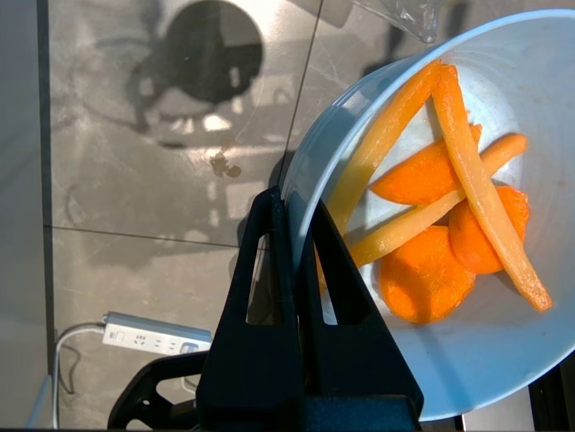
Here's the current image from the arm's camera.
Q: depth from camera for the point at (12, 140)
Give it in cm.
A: 41.7 centimetres
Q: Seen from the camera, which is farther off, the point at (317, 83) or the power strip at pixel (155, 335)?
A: The power strip at pixel (155, 335)
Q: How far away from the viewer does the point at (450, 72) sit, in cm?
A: 12.7 centimetres
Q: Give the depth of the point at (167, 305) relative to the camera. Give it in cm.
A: 77.8 centimetres
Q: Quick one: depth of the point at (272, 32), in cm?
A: 60.5 centimetres
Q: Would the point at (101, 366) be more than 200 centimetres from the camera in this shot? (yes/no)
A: No
